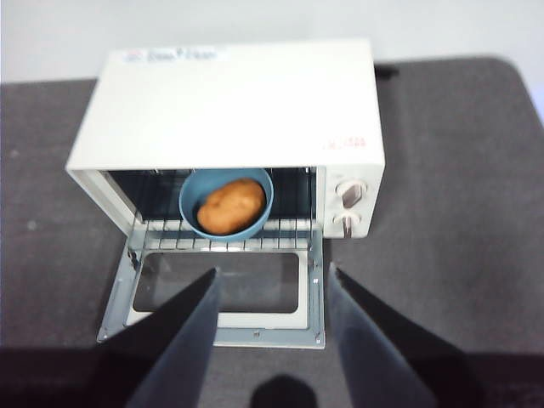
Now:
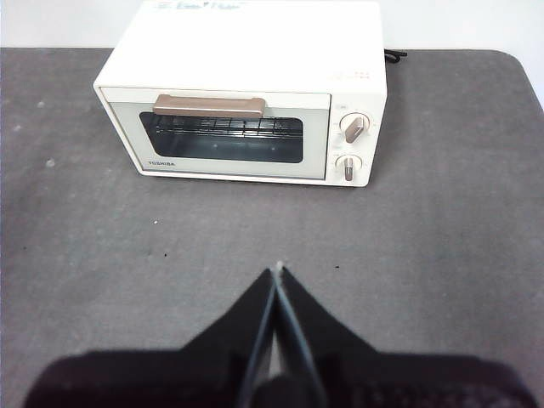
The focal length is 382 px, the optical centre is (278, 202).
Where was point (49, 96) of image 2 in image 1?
[22, 143]
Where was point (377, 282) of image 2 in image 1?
hidden
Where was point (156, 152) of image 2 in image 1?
[143, 216]
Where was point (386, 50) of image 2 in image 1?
[377, 69]
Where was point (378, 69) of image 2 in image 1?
[373, 132]
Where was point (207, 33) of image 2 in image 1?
[186, 94]
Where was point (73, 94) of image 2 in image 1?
[48, 139]
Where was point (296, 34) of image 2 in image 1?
[282, 90]
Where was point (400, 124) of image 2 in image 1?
[397, 154]
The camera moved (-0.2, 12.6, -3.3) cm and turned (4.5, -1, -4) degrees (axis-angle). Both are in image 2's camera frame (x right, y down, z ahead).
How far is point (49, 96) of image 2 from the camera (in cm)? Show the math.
In image 1: (22, 143)
Lens distortion: small
With the camera's turn undone = (22, 143) rotated by (-4.5, 1, 4) degrees = (38, 157)
Disparity in y = 157 - 96 = 61 px
Pixels from centre = 157 - 202 = -45 px
Depth = (focal length × move down - pixels from centre × move ahead) / disparity = (382 × 12.6 - (-45) × (-3.3)) / 61 = (4813.2 - 148.5) / 61 = 4664.7 / 61 = 76.5 cm
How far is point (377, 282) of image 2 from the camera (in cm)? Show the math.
In image 1: hidden, so can't triangulate
Depth ≈ 52.5 cm
